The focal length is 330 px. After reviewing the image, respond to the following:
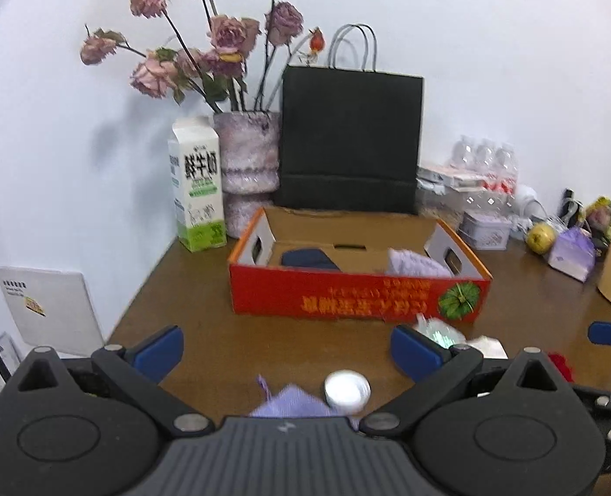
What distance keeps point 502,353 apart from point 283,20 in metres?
0.525

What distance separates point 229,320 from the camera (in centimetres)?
38.2

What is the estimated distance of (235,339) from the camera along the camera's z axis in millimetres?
353

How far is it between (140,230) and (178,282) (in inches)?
13.36

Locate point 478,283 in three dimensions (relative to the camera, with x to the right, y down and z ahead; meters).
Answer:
(0.211, 0.043, 0.357)

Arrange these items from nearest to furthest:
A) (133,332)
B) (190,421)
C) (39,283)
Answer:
(190,421)
(133,332)
(39,283)

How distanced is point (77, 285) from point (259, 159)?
0.654 metres

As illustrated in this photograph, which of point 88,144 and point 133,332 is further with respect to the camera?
point 88,144

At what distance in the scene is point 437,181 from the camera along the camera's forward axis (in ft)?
1.908

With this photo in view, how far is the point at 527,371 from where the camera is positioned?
76 millimetres

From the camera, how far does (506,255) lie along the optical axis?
0.588 metres

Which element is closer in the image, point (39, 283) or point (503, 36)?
point (503, 36)

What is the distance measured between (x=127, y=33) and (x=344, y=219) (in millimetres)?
616

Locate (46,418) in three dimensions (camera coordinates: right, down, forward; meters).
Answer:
(-0.052, 0.035, 0.044)

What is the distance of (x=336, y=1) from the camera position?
52.5cm

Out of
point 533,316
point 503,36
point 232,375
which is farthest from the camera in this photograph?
point 503,36

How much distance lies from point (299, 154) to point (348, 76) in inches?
6.51

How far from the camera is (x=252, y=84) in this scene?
0.589 meters

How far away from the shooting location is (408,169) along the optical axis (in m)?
0.561

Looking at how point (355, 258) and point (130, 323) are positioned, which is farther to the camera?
point (355, 258)

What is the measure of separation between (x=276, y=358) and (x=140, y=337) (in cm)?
16.4

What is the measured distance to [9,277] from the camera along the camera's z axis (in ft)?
2.377

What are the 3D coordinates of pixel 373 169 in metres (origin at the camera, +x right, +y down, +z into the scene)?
(0.124, -0.142, 0.567)
